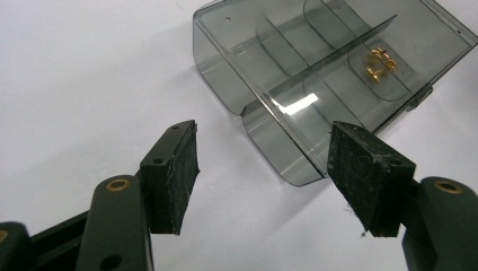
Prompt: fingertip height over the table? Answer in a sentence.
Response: The tool tip's height over the table is 5.9cm.

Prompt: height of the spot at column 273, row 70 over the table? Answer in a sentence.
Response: The spot at column 273, row 70 is 0.0cm above the table.

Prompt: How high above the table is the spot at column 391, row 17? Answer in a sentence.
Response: The spot at column 391, row 17 is 2.7cm above the table.

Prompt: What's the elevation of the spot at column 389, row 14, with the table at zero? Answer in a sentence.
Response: Measured up from the table, the spot at column 389, row 14 is at 2.4cm.

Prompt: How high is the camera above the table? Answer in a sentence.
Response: The lens's height over the table is 15.9cm.

